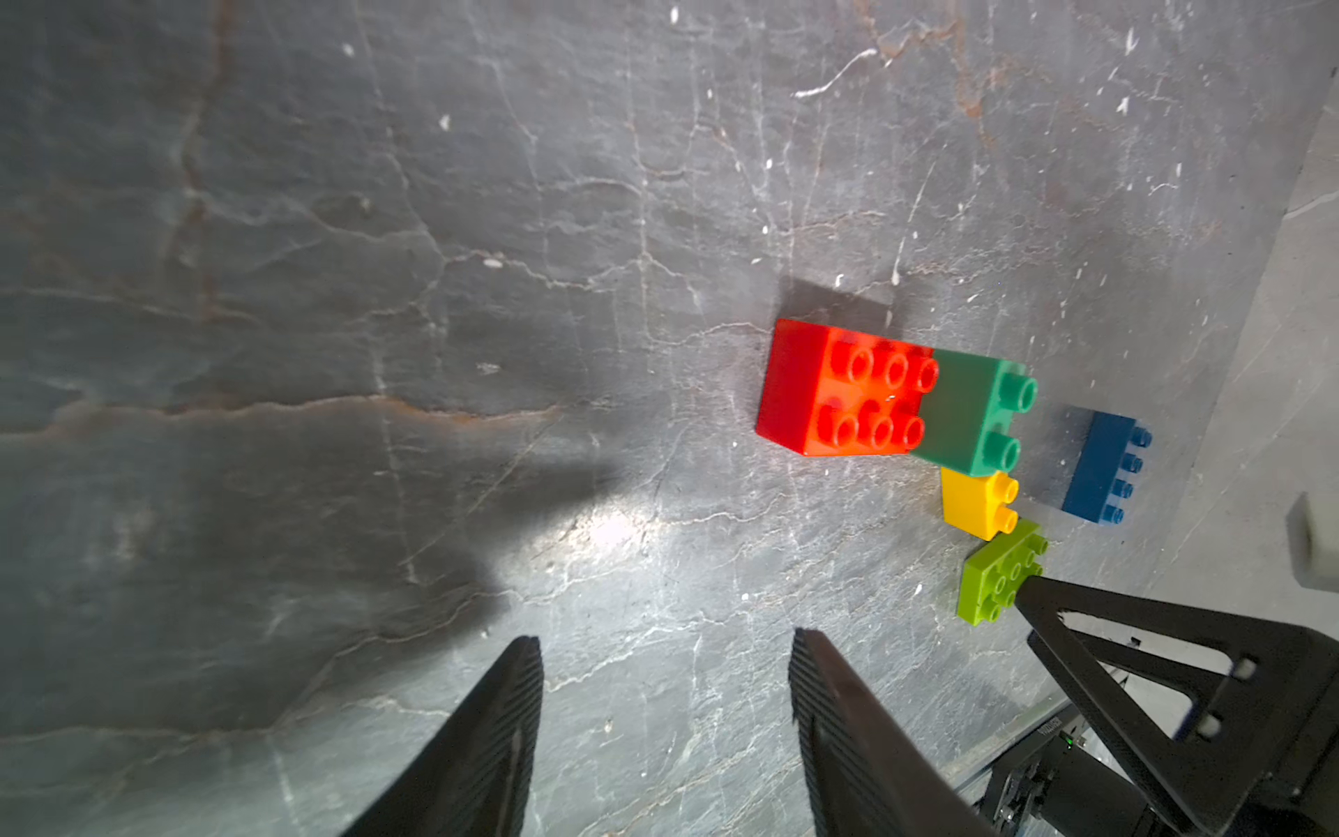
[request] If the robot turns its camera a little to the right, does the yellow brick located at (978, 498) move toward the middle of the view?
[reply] yes
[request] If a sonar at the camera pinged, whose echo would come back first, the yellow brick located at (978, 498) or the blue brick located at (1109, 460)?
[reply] the yellow brick
